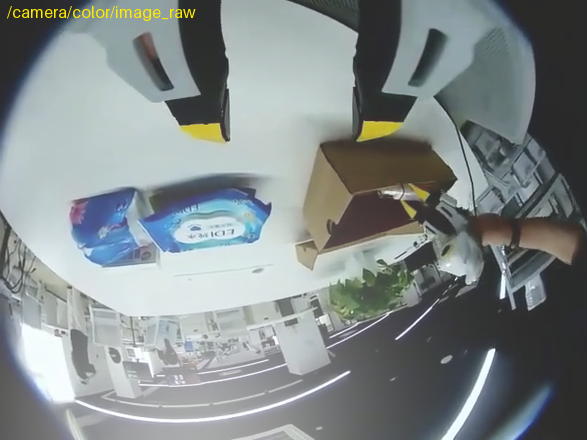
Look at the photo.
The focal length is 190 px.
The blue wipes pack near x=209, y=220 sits 248 mm from the camera.
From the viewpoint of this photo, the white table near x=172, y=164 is 196 mm away.
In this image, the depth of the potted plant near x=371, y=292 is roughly 676 mm.
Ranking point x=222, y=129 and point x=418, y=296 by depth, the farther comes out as point x=418, y=296.
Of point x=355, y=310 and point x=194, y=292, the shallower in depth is point x=194, y=292.
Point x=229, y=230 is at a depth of 286 mm.
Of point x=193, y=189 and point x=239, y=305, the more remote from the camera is point x=239, y=305.
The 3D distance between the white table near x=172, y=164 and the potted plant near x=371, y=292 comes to 742 mm.
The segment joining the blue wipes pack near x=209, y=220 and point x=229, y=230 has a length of 44 mm.
